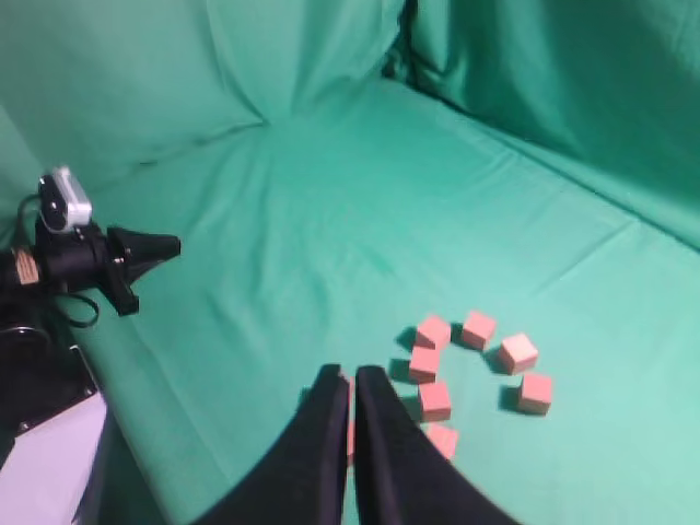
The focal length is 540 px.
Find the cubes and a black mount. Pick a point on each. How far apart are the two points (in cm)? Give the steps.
Cubes: pixel (434, 399), depth ≈ 56.3 cm
Black mount: pixel (82, 258), depth ≈ 53.2 cm
Difference in the image plane ≈ 38.2 cm
Depth difference = 56.3 - 53.2 = 3.1 cm
Straight-line distance = √(difference in the image plane² + depth difference²) = √(38.2² + 3.1²) = 38.3 cm
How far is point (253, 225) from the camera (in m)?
0.828
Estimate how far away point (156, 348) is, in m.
0.665
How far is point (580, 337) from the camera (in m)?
0.648
